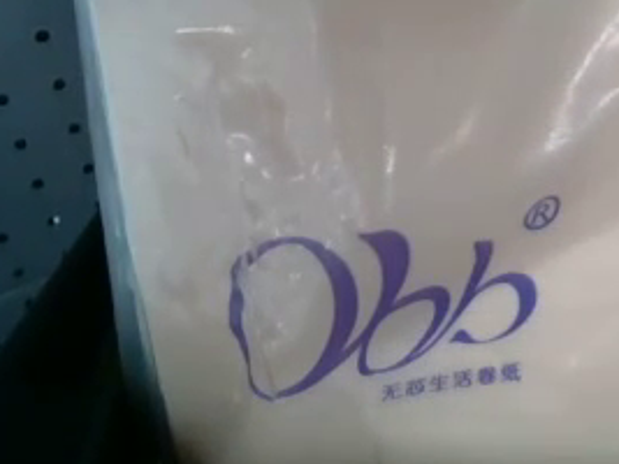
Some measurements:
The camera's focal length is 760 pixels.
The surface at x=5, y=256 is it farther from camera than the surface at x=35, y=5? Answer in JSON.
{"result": true}
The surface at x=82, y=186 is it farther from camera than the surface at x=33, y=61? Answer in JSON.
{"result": true}
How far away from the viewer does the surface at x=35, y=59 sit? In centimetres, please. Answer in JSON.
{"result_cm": 34.8}
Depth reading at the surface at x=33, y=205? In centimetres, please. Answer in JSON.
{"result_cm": 39.8}
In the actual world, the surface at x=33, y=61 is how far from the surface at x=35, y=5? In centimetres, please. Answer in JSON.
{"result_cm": 2.7}
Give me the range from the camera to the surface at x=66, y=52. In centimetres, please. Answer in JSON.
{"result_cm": 35.2}
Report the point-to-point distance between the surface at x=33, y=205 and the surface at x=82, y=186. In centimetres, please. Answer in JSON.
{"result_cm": 2.5}
